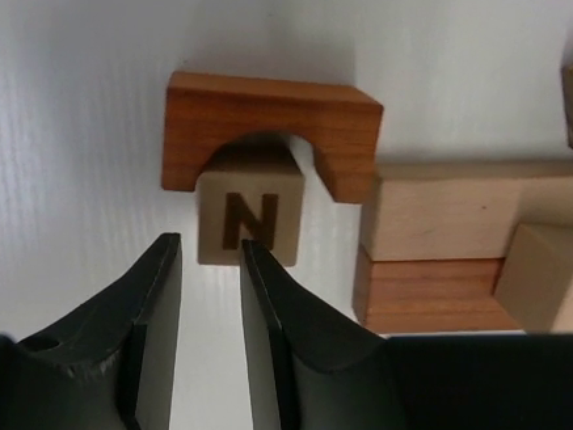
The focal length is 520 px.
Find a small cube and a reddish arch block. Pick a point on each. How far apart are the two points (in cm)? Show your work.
Small cube: at (251, 186), depth: about 14.5 cm
Reddish arch block: at (210, 109), depth: about 13.8 cm
Offset in the image plane: about 2.4 cm
Depth offset = 14.5 - 13.8 = 0.7 cm
Distance = sqrt(offset in the image plane^2 + depth offset^2) = sqrt(2.4^2 + 0.7^2) = 2.5 cm
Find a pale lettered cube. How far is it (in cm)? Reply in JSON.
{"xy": [563, 278], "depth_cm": 14.5}
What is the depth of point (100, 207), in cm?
17.8
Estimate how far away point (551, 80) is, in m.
0.166
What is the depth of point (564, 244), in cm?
15.5
